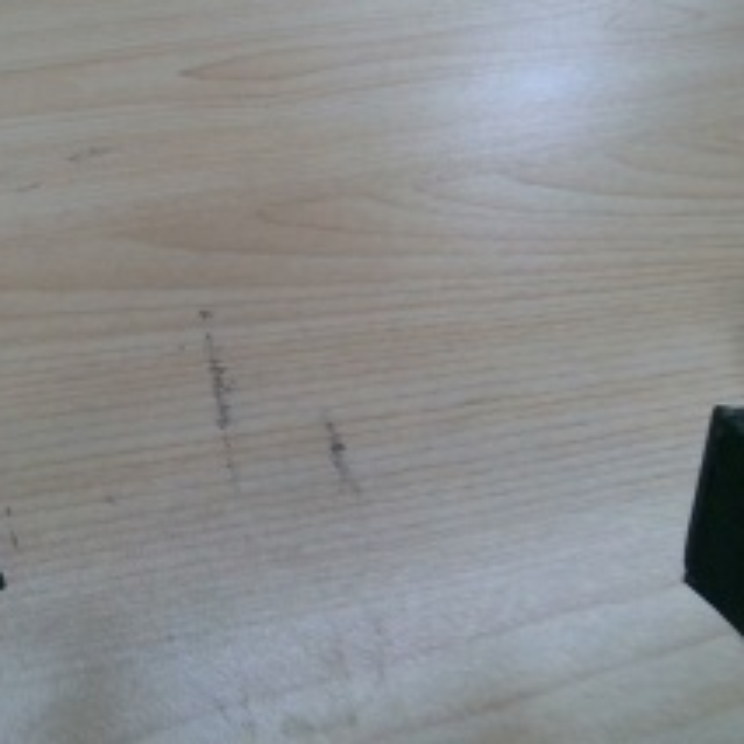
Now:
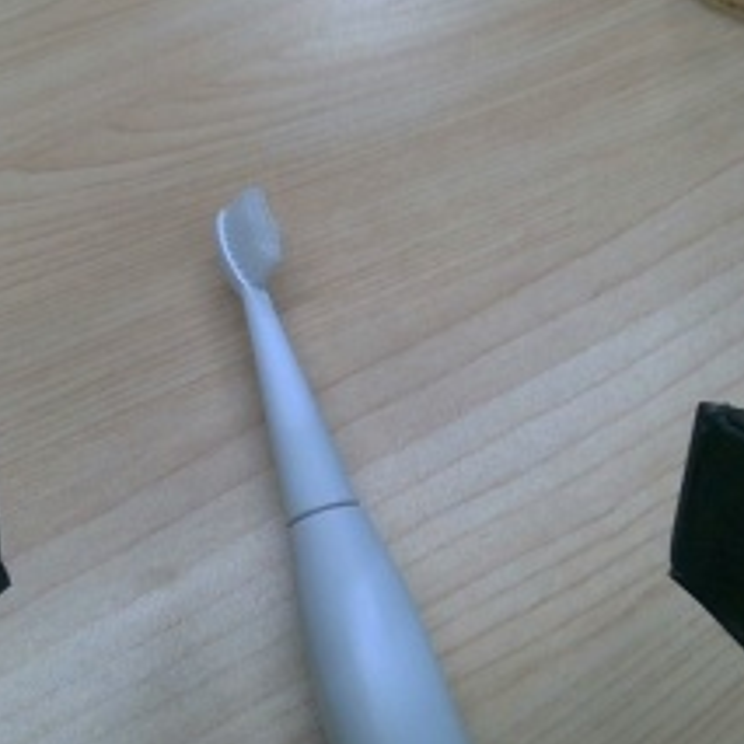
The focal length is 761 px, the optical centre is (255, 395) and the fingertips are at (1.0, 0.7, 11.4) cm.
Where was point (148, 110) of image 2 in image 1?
[653, 148]
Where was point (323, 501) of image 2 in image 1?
out of view
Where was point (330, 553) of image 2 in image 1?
out of view
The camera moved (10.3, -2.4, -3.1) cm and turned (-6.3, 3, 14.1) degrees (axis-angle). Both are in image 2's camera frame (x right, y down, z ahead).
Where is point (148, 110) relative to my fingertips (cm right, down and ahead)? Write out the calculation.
Match in image 1: (653, 148)
Lens distortion: small
With the camera's turn undone = (653, 148) rotated by (6.3, -3, -14.1) degrees = (539, -29)
Disparity in x = 539 - 148 = 391 px
Pixels from centre = 539 - 255 = 284 px
Depth = (focal length · move right - pixels from centre · move ahead) / disparity = (761 · 10.3 - 284 · (-3.1)) / 391 = (7838.3 - (-880.4)) / 391 = 8718.7 / 391 = 22.3 cm
Right of the camera = (x - centre x) · depth / focal length = (148 - 255) · 22.3 / 761 = -3.1 cm
Down from the camera = (y - centre y) · depth / focal length = (110 - 395) · 22.3 / 761 = -8.4 cm
Offset = (right, down, depth) - fingertips = (-3.1, -8.4, 22.3) - (1.0, 0.7, 11.4) = (-4.1, -9.1, 10.9) cm
Between the fingers? no
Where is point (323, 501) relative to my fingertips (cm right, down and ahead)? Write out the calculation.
Match in image 1: out of view, so can't triangulate
Estimated depth ≈ 15.5 cm
Right of the camera = (x - centre x) · depth / focal length = (323 - 255) · 15.5 / 761 = 1.4 cm
Down from the camera = (y - centre y) · depth / focal length = (501 - 395) · 15.5 / 761 = 2.2 cm
Offset = (right, down, depth) - fingertips = (1.4, 2.2, 15.5) - (1.0, 0.7, 11.4) = (0.4, 1.5, 4.1) cm
Between the fingers? no
